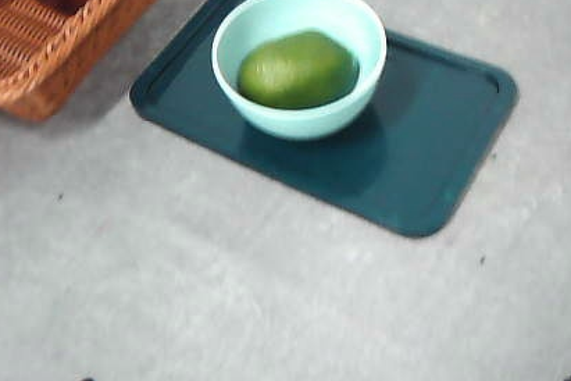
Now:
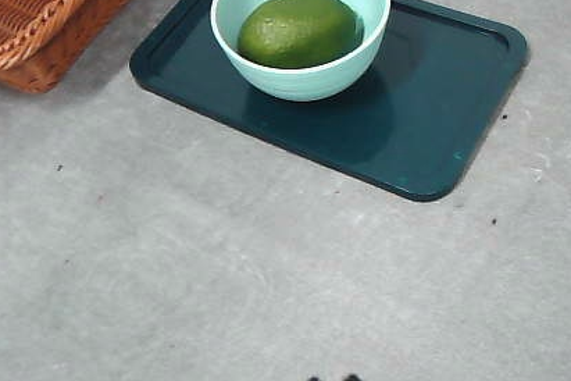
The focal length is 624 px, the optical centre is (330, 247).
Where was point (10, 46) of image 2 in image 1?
[13, 80]
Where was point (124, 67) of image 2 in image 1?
[124, 97]
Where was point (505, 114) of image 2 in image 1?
[494, 154]
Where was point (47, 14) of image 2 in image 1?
[50, 49]
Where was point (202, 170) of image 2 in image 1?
[201, 202]
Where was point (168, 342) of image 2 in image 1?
[167, 374]
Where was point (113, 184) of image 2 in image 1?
[113, 214]
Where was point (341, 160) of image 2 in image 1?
[336, 196]
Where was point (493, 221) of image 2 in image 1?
[482, 260]
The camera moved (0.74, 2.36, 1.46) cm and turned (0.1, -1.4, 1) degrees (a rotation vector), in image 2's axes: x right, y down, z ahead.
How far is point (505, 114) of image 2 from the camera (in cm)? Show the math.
In image 1: (494, 154)
Lens distortion: small
With the camera's turn undone = (494, 154) rotated by (-0.1, 1.4, -1) degrees = (509, 151)
Parallax in y = 151 − 114 = 37 px
Pixels from centre = 151 − 247 = -96 px
Depth = (focal length × move down − pixels from centre × move ahead) ÷ parallax = (624 × 2.36 − (-96) × 1.46) ÷ 37 = (1472.64 − (-140.16)) ÷ 37 = 1612.8 ÷ 37 = 43.6 cm
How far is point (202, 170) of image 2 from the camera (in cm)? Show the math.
In image 1: (201, 202)
Lens distortion: small
With the camera's turn undone = (201, 202) rotated by (-0.1, 1.4, -1) degrees = (216, 205)
Parallax in y = 205 − 170 = 35 px
Pixels from centre = 205 − 247 = -42 px
Depth = (focal length × move down − pixels from centre × move ahead) ÷ parallax = (624 × 2.36 − (-42) × 1.46) ÷ 35 = (1472.64 − (-61.32)) ÷ 35 = 1533.96 ÷ 35 = 43.8 cm
